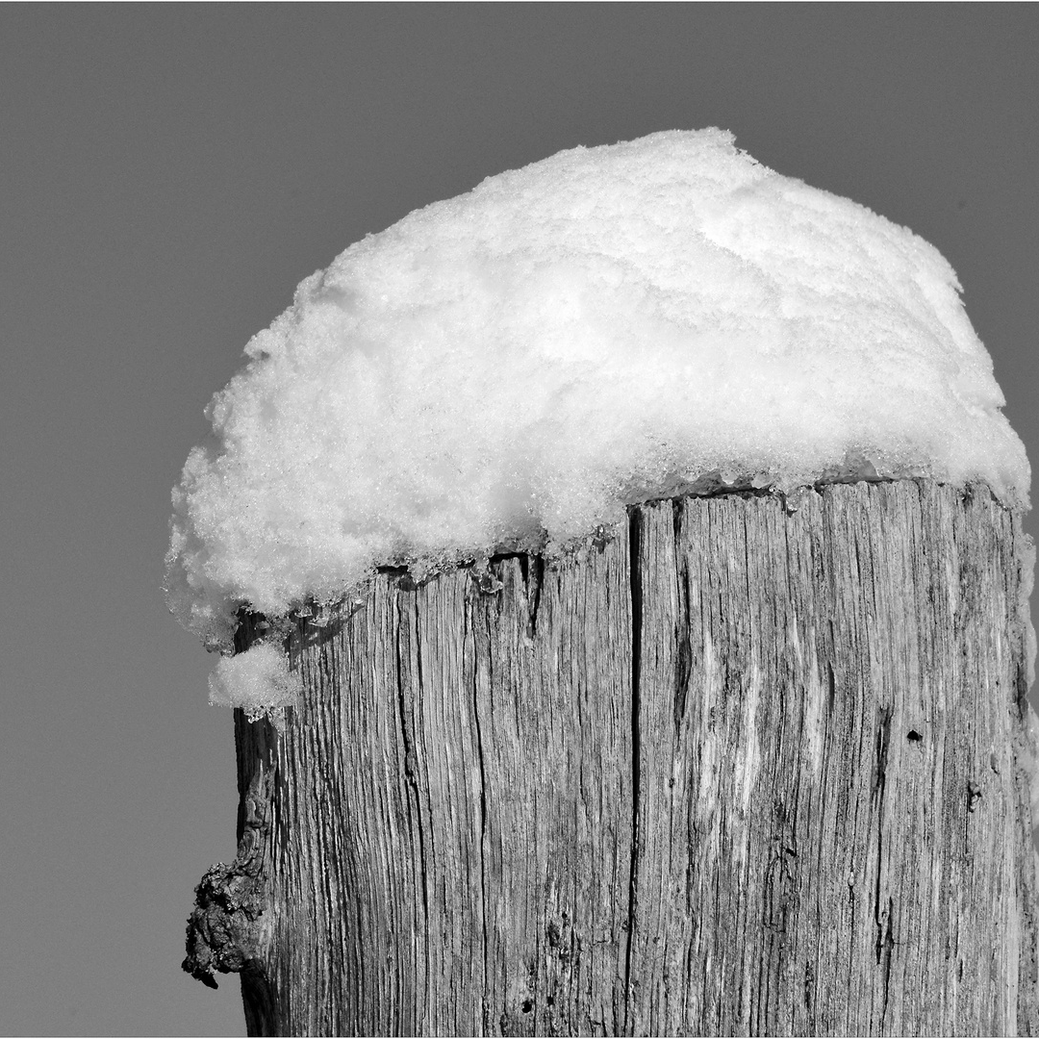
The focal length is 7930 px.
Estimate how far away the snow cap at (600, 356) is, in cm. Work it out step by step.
Edges: (171, 497), (985, 345)
Real size ≈ 16.7 cm
Apparent size = √((985 - 171)² + (497 - 345)²) = 828 px
Distance from the camera = focal length × real size / apparent size = 7930 × 16.7 / 828 = 159.9 cm
